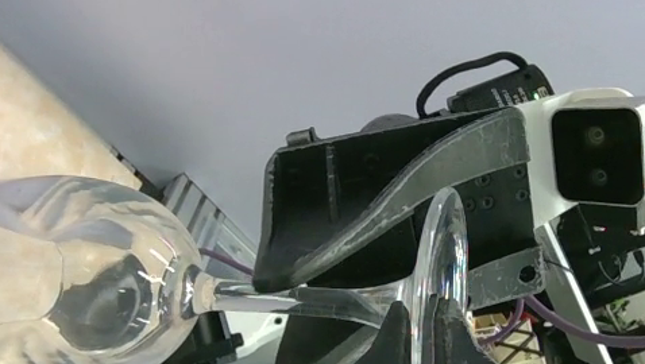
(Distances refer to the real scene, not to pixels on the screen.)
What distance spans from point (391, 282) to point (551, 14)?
565 millimetres

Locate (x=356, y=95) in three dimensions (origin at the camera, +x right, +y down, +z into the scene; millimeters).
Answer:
(48, -112, 778)

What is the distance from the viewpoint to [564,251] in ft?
3.161

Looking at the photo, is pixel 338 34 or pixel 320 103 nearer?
pixel 338 34

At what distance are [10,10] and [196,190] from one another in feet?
1.000

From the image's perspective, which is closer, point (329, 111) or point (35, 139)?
point (35, 139)

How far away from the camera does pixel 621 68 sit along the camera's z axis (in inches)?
27.44

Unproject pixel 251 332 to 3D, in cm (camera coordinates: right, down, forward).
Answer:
(-6.7, 14.6, 57.5)

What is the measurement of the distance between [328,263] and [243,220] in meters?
0.773

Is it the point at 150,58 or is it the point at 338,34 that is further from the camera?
the point at 150,58

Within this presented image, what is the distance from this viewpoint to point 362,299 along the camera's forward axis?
0.200m

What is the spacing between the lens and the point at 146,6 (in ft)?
2.472

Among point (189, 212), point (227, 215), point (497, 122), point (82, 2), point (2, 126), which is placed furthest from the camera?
point (227, 215)

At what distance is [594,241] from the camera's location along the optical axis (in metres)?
0.917

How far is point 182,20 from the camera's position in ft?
2.482

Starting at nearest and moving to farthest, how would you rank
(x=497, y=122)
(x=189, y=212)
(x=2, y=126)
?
1. (x=497, y=122)
2. (x=2, y=126)
3. (x=189, y=212)

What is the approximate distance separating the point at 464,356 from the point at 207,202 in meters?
0.830

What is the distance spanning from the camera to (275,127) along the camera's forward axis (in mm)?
825

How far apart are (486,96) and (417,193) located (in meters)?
0.132

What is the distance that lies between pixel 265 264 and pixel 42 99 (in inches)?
25.93

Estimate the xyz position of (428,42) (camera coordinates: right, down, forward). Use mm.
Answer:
(132, -171, 720)

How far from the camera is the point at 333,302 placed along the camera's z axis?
7.87 inches

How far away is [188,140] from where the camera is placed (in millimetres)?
857
